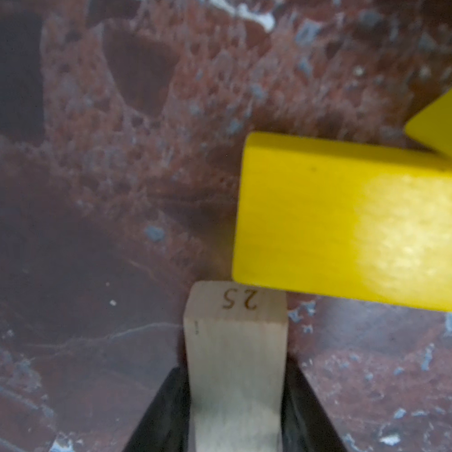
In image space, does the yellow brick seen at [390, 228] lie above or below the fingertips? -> Above.
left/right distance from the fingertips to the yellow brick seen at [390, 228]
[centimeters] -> Right 3.0 cm.
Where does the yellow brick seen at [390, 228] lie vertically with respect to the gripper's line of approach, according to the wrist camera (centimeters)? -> Up 5.9 cm.
